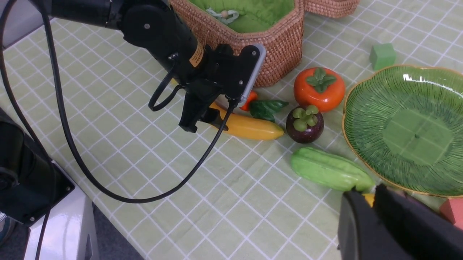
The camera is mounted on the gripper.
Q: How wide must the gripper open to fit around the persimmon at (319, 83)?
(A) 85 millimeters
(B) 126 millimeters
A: (A)
